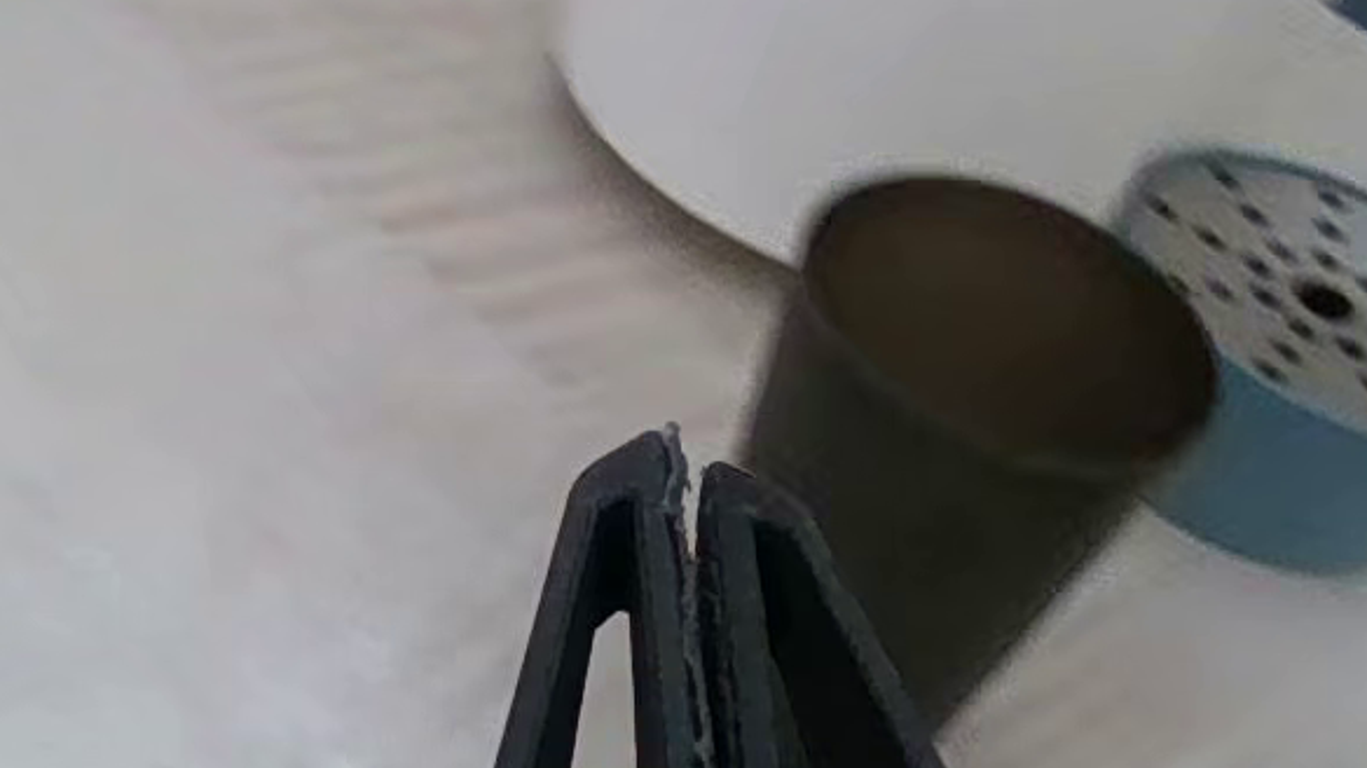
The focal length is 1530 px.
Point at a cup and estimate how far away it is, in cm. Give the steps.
Location: (921, 450)
Opposite edges: (800, 284), (1098, 548)
Apparent span = sqrt((1098 - 800)^2 + (548 - 284)^2) = 398 px
True span ≈ 7.2 cm
Depth = focal length * true span / apparent span = 1530 * 7.2 / 398 = 27.7 cm
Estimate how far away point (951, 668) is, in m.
0.291
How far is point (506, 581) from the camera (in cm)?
36.7
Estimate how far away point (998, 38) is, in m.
0.380
